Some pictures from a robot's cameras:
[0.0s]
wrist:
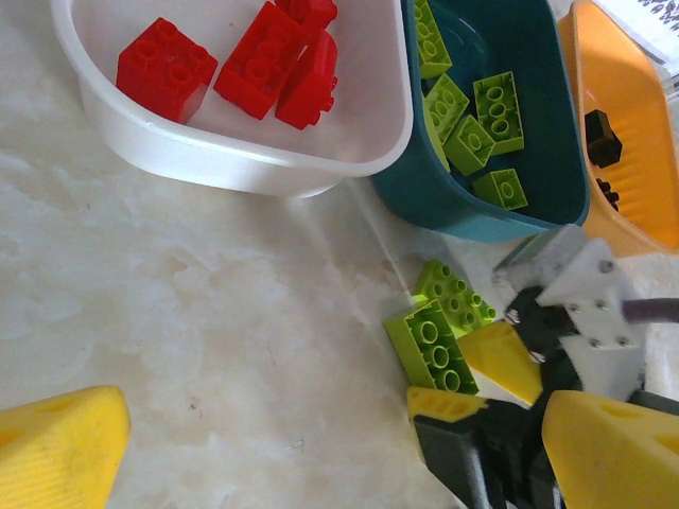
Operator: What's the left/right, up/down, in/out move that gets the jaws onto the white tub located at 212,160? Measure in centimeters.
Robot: left by 5.3 cm / up by 3.1 cm / forward by 11.0 cm
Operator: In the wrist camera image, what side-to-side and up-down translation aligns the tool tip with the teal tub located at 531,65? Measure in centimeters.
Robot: right by 16.6 cm / up by 6.5 cm
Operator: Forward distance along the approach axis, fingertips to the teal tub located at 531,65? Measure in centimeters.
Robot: 32.1 cm
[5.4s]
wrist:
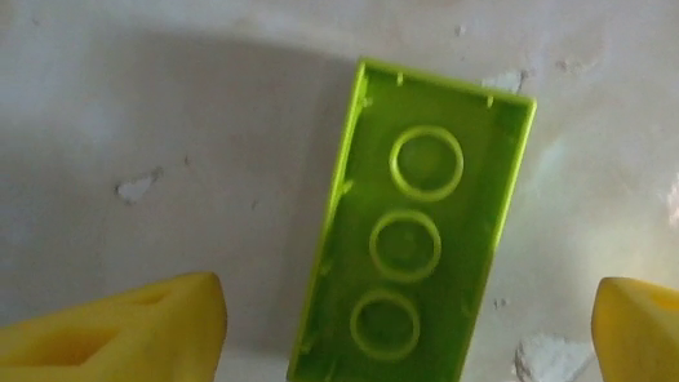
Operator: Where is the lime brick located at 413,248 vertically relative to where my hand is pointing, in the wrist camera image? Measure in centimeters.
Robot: up by 1.0 cm
